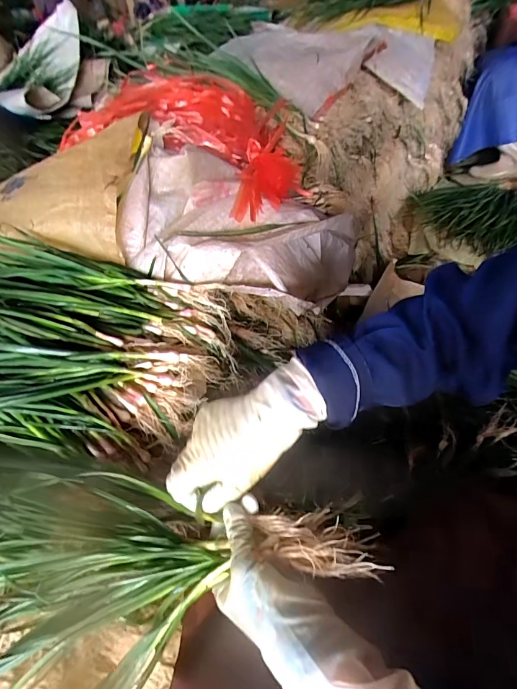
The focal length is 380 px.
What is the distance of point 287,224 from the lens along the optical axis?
0.607 m

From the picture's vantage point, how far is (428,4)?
135.1 cm

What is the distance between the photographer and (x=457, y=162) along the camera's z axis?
1.873 meters

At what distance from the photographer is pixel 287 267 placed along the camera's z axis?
62.9cm

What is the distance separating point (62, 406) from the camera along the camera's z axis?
0.459 m

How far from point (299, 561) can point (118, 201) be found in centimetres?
53.8

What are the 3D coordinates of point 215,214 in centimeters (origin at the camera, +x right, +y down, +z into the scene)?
(-6.6, -19.9, 58.3)

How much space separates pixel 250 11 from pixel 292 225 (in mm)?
1470

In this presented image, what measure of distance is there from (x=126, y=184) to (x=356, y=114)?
63.9 cm

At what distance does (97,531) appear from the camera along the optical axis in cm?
38.2

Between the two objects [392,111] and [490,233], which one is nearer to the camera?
[392,111]

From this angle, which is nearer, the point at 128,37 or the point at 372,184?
the point at 372,184

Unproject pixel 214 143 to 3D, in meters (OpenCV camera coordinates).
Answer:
(-0.074, -0.340, 0.646)

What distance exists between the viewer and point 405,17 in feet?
3.967

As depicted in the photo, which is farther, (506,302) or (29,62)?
(29,62)

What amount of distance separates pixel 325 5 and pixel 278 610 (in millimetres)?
1606

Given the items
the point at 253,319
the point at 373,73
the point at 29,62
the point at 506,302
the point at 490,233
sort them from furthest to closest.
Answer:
the point at 490,233, the point at 29,62, the point at 373,73, the point at 253,319, the point at 506,302

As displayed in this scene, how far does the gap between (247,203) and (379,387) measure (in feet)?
1.163

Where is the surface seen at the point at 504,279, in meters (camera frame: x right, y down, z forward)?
(0.187, -0.049, 0.291)

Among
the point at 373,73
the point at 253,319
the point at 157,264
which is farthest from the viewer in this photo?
the point at 373,73

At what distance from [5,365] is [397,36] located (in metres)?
1.358

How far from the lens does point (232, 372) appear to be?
0.560 meters

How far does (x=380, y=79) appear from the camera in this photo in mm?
1054
